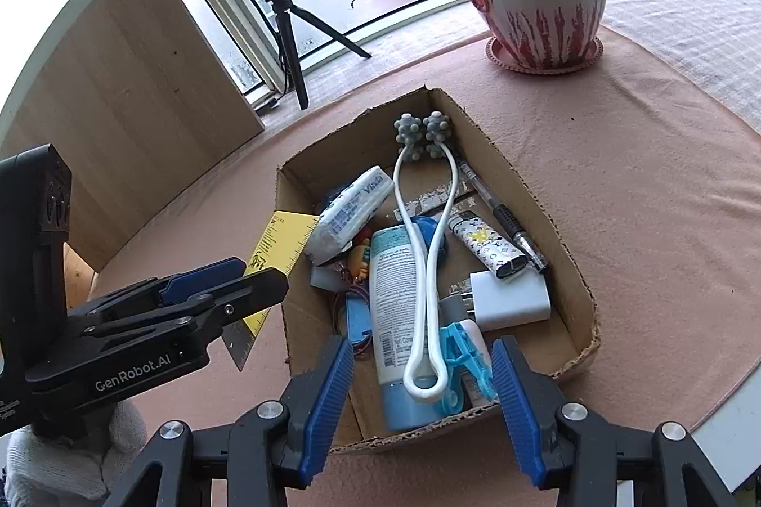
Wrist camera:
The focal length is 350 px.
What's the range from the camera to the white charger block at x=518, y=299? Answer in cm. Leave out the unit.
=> 20
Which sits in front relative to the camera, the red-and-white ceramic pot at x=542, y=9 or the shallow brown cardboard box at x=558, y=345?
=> shallow brown cardboard box
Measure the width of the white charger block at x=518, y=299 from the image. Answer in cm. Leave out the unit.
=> 3
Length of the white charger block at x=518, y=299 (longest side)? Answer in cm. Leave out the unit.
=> 5
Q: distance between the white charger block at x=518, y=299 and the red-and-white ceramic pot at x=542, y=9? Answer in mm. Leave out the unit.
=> 276
